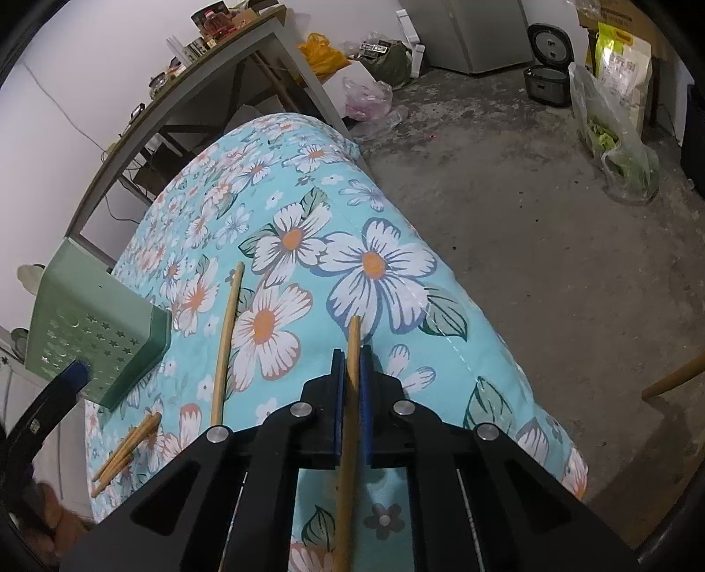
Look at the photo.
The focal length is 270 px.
Query: I'd like the distance from the camera to the wooden chopstick located at (354, 348). No need to be exact.
Result: The camera is 5 in from the wooden chopstick located at (354, 348).
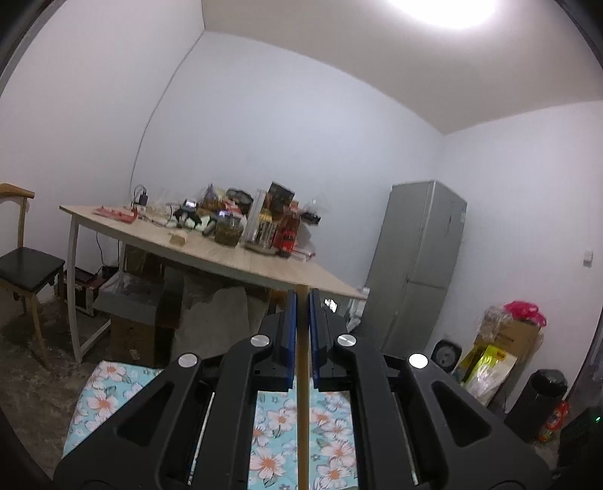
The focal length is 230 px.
Query: I'd like the distance from the camera to the spot at pixel (331, 248). No need to be exact.
Result: The camera is 87 in from the spot at pixel (331, 248).
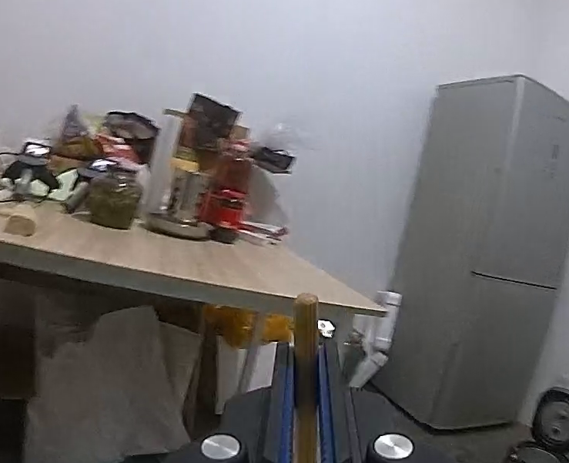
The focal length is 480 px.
Query: I'd like the distance from the camera to the grey fridge located at (497, 252). No need to be exact.
Result: The camera is 73 in from the grey fridge located at (497, 252).
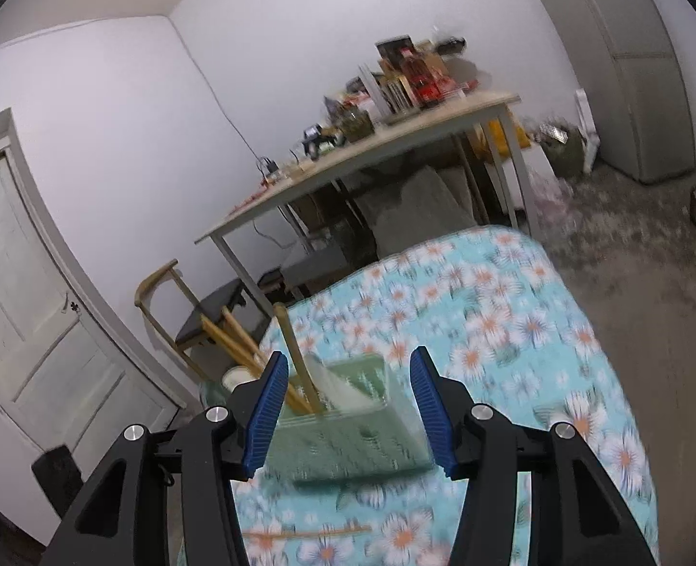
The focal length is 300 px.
Query: I'd like the distance from the camera to the spot at pixel (460, 175). No need to be exact.
Result: The camera is 49 in from the spot at pixel (460, 175).
